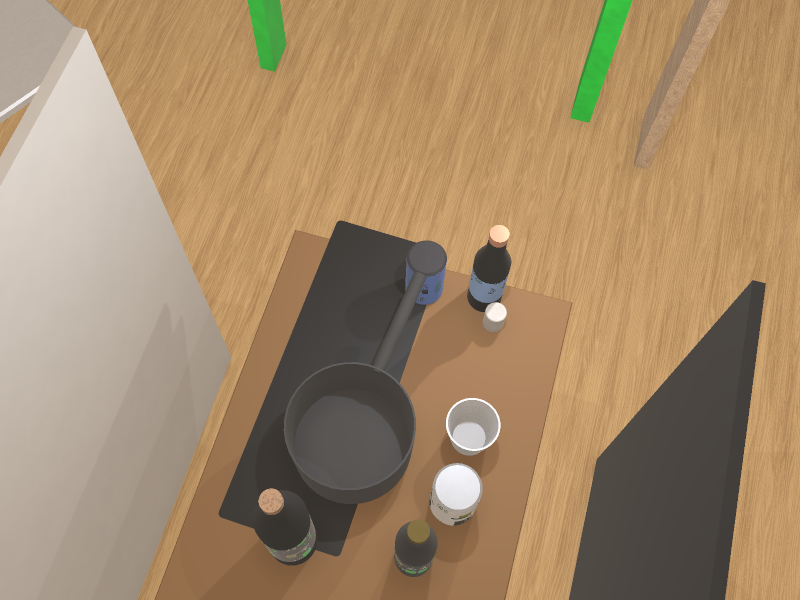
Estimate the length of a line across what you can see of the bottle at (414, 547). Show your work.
Physical size: about 5.7 cm
Edge pixels: (395, 541), (434, 554)
Apparent size = sqrt((434 - 395)^2 + (554 - 541)^2) = 41 px
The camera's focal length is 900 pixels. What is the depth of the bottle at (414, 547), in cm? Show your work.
Depth = focal length * physical size / apparent size = 900 * 5.7 / 41 = 125.1 cm
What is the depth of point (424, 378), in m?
1.51
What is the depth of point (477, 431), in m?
1.47
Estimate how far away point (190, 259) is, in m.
2.58
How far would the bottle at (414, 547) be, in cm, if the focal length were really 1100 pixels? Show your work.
Depth = focal length * physical size / apparent size = 1100 * 5.7 / 41 = 152.9 cm
